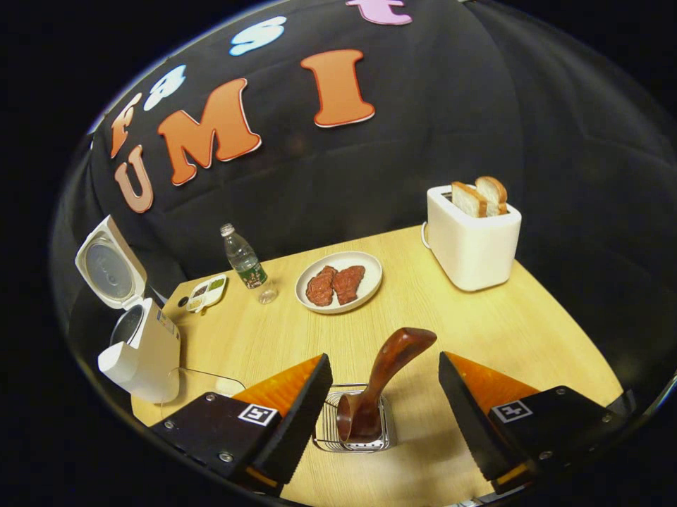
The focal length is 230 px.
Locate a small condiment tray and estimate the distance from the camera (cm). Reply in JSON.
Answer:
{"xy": [205, 292], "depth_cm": 65.1}

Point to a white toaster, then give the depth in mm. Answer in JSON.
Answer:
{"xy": [471, 239], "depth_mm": 298}

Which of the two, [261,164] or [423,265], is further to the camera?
[261,164]

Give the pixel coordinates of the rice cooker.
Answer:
(141, 344)

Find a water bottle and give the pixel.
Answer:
[244, 260]

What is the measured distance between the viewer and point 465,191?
32.7cm

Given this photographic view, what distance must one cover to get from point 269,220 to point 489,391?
69.2 centimetres

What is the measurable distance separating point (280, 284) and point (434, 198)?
1.475 feet

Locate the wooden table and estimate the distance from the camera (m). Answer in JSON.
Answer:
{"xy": [493, 332], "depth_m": 0.270}

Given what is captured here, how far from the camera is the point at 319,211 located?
25.69 inches

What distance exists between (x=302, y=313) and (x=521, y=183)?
0.783 meters

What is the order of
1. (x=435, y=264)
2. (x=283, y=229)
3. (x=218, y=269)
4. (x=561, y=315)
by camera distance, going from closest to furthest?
(x=561, y=315), (x=435, y=264), (x=283, y=229), (x=218, y=269)

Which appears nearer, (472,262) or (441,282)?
(472,262)

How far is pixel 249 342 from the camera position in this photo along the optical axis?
0.424 meters

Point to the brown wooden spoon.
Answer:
(387, 362)

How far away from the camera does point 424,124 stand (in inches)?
18.94

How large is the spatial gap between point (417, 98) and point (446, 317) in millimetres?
607

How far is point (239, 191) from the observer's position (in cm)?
61.6

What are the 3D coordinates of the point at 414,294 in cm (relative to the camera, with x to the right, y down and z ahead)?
(14.4, 9.1, 40.9)

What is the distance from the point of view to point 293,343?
1.283 feet

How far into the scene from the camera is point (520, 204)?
558 mm

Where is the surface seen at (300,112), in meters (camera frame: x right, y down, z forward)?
(-0.121, -0.418, 0.481)

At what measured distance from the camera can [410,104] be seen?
451mm
